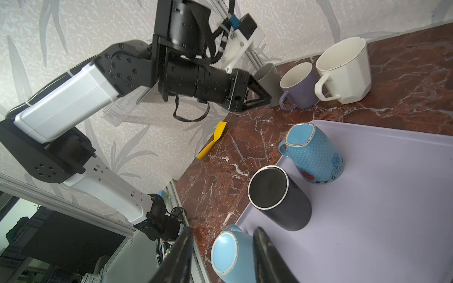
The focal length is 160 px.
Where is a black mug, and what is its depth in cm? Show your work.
Position in the image: (276, 196)
Edges: (262, 213), (295, 183)
Span in the image = sqrt((295 - 262)^2 + (213 - 183)^2) = 45 px
Physical span: about 7.2 cm
Distance from the camera = focal length * physical span / span in the image = 160 * 7.2 / 45 = 25.6 cm
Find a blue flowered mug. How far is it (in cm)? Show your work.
Position in the image: (315, 155)
Edges: (290, 130), (336, 178)
Span in the image = sqrt((336 - 290)^2 + (178 - 130)^2) = 66 px
Physical span: about 12.0 cm
Distance from the camera = focal length * physical span / span in the image = 160 * 12.0 / 66 = 29.1 cm
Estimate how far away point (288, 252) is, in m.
0.287
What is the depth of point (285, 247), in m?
0.294
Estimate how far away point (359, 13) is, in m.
0.440
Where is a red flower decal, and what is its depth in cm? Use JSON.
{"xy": [307, 176], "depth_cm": 31.4}
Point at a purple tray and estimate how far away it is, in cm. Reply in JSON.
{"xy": [376, 234], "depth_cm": 22.6}
